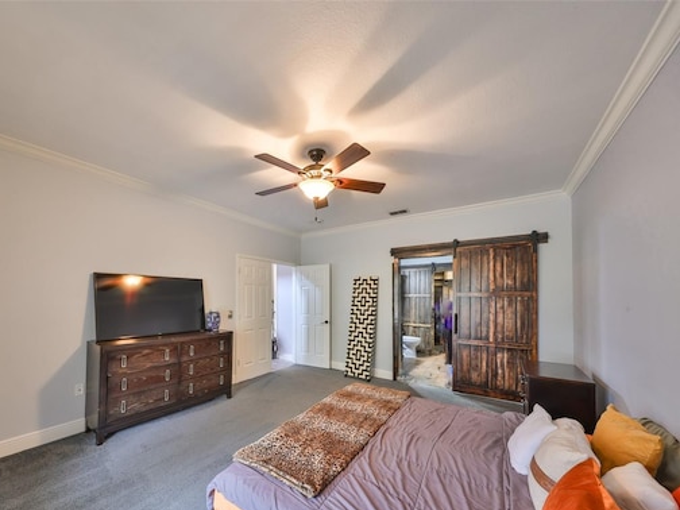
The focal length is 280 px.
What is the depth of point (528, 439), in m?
1.521
